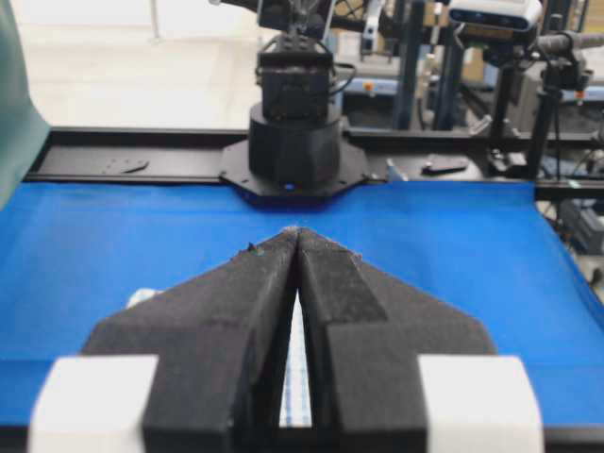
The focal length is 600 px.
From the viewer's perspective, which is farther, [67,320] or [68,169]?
[68,169]

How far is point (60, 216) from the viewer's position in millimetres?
742

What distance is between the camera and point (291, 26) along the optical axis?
28.68 inches

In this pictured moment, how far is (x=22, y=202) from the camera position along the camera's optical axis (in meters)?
0.772

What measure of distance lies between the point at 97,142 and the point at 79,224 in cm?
25.4

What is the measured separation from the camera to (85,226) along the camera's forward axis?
2.373 feet

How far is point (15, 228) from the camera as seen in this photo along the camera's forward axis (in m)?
0.715

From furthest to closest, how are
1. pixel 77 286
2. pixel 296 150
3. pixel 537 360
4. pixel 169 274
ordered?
pixel 296 150, pixel 169 274, pixel 77 286, pixel 537 360

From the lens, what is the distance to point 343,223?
2.422ft

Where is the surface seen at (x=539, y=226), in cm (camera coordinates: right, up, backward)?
(30.6, -0.4, -74.0)

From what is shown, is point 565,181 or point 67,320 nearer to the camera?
point 67,320

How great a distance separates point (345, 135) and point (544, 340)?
34.41 inches

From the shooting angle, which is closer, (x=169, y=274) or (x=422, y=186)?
(x=169, y=274)

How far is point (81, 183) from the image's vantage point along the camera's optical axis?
0.821 metres

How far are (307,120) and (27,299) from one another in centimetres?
68.3

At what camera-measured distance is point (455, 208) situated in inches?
30.57

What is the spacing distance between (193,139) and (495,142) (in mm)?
469

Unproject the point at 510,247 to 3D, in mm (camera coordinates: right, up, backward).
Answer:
(253, -29, -695)

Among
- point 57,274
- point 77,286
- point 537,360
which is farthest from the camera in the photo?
point 57,274

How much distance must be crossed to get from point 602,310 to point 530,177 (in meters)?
0.806

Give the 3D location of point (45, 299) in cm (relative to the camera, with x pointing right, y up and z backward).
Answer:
(-4.3, -1.3, -10.5)

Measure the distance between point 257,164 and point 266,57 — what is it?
0.148 m

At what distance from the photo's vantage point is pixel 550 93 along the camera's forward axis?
2.559 ft
